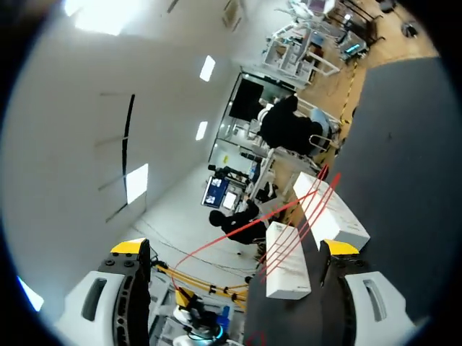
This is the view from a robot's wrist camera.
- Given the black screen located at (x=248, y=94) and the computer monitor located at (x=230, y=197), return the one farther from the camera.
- The computer monitor is deeper.
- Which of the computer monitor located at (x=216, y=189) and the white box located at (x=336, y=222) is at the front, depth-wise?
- The white box is the nearer one.
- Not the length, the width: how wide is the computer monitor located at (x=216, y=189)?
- 337 mm
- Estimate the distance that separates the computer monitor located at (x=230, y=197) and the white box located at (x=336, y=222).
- Roughly 2563 mm.
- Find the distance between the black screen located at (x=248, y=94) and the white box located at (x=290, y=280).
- Around 2153 mm.
